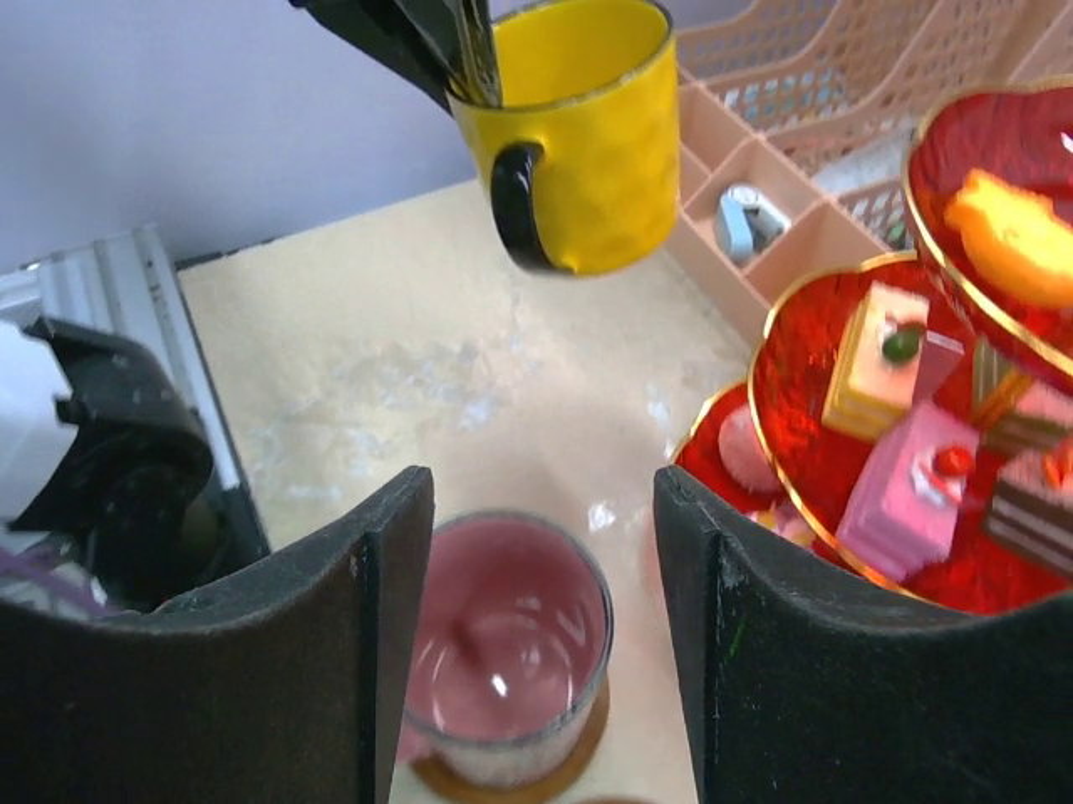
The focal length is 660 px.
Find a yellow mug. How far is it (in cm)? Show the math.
Pixel: (575, 158)
Edges: (465, 137), (678, 137)
Size in the image = 678 - 465 = 213 px
Physical size ≈ 8.2 cm
Distance = focal length * physical size / size in the image = 660 * 8.2 / 213 = 25.4 cm
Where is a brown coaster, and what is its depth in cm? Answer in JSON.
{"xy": [441, 779], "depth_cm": 30.7}
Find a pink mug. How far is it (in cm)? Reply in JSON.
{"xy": [515, 623], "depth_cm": 34.5}
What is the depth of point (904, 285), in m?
0.33
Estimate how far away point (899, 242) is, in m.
0.51
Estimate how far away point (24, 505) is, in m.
0.25
